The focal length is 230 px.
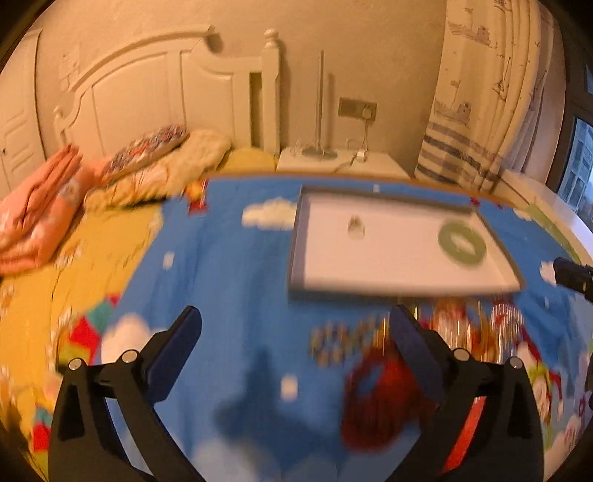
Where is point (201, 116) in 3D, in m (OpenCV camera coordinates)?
(-0.430, -0.581, 0.864)

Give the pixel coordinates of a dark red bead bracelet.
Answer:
[377,400]

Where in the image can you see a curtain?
(481,92)

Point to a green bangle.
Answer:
(461, 241)

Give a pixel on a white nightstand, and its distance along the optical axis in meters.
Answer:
(341,163), 0.842 meters

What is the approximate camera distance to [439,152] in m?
0.68

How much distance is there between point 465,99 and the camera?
1.688ft

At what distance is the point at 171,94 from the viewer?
0.78 m

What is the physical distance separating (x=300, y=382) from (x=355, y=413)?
0.05m

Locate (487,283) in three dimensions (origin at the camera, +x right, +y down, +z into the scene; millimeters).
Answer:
(239, 49, 208)

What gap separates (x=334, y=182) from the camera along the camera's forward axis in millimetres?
368

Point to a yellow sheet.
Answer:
(74, 267)

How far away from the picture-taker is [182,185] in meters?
0.64

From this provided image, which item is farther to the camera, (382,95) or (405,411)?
(382,95)

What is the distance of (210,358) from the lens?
15.4 centimetres

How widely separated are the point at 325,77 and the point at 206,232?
0.91m

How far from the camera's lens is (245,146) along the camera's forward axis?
0.97 metres

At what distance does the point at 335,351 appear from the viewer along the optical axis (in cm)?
16.1

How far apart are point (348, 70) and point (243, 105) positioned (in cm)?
48.2

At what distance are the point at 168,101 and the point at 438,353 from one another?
3.963 feet

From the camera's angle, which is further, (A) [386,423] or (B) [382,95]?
(B) [382,95]

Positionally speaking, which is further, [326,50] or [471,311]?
[326,50]

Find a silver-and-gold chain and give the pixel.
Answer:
(467, 326)
